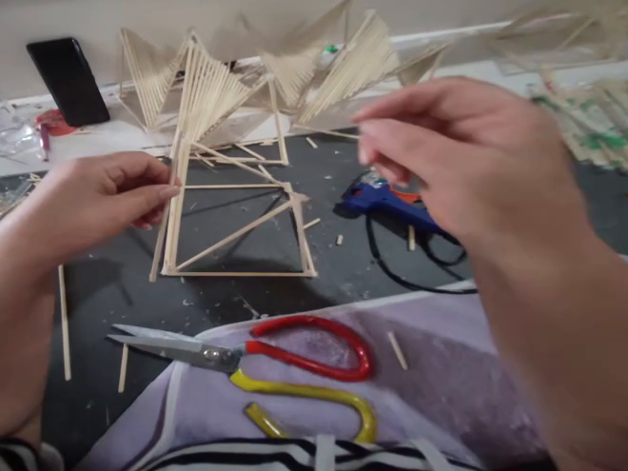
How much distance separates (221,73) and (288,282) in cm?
35.8

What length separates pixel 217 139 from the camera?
43.7 centimetres

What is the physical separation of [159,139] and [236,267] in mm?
292

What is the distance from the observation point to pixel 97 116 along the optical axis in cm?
39.7

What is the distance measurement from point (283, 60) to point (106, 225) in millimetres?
448

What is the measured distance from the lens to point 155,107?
0.387 metres

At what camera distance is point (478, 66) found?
23.92 inches

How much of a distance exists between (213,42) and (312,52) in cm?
16.4

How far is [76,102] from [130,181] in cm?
39.0

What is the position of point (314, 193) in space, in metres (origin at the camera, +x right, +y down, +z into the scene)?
(0.000, -0.074, 0.411)

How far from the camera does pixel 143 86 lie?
1.206ft

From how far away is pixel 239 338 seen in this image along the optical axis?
293 mm

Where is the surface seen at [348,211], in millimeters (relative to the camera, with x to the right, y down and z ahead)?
(38, -40, 404)

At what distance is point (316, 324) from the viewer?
1.044 ft

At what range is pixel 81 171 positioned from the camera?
0.134 m

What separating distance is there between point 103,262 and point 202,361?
17.6 centimetres

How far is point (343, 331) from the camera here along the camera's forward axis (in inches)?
12.70

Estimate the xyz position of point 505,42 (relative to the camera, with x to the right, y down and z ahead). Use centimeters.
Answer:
(32.6, -45.8, 62.0)
